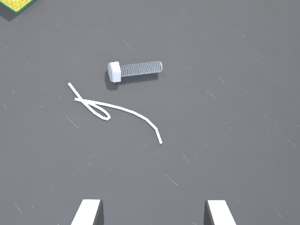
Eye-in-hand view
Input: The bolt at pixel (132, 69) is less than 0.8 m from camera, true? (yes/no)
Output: yes
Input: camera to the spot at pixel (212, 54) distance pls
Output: 0.510 m
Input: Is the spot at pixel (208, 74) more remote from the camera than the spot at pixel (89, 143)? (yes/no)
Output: yes
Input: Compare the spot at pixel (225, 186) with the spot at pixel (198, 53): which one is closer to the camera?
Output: the spot at pixel (225, 186)
